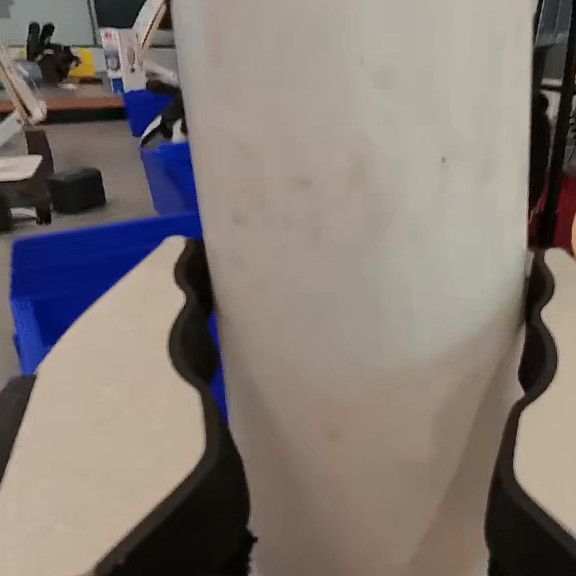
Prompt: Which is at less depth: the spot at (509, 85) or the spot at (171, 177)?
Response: The spot at (509, 85)

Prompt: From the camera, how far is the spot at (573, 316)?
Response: Approx. 9.4 centimeters

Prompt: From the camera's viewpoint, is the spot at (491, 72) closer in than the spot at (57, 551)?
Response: No

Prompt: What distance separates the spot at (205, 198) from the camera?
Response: Approx. 11.0 centimeters

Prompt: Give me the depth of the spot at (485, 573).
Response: Approx. 12.8 centimeters

